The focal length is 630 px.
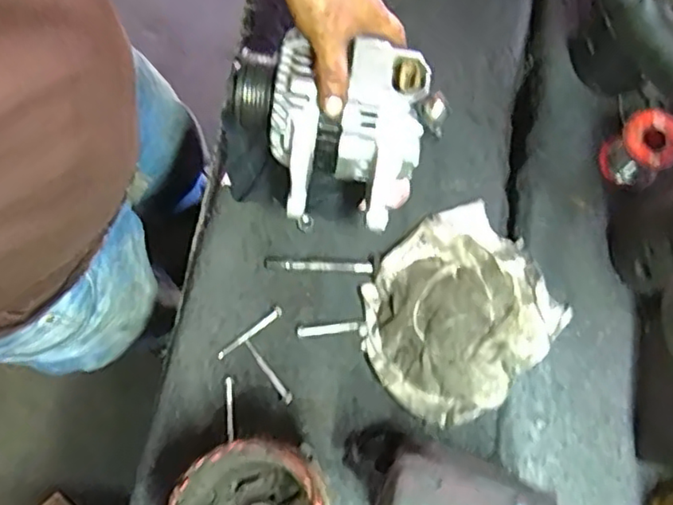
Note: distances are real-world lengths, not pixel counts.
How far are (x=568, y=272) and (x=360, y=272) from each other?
0.610 ft

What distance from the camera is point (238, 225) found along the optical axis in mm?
568

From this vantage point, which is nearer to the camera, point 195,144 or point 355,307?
point 355,307

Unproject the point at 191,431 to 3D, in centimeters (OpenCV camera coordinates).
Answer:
(-12.2, 15.0, 52.6)

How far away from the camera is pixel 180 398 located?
53.1 centimetres

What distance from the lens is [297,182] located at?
496mm

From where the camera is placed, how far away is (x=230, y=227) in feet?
1.862

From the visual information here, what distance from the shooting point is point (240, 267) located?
1.841 ft

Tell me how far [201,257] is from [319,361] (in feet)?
0.459

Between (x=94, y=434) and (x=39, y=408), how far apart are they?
124 mm

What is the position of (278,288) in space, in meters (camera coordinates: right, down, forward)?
(-0.052, 0.032, 0.560)

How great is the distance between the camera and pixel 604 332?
0.543m

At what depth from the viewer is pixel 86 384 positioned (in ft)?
4.079

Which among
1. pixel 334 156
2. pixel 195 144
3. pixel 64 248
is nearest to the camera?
pixel 64 248

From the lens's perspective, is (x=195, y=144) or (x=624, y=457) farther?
(x=195, y=144)

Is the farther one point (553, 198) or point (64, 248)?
point (553, 198)

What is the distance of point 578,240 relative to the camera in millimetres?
568

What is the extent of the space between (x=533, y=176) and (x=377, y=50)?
7.93 inches

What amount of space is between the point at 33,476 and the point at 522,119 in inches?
44.21

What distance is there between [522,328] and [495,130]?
0.189m

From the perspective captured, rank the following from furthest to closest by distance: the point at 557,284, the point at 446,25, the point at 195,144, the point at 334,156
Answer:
1. the point at 195,144
2. the point at 446,25
3. the point at 557,284
4. the point at 334,156

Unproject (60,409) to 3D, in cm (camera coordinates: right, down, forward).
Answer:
(-54.8, 31.1, 124.0)

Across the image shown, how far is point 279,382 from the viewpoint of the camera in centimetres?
53.5
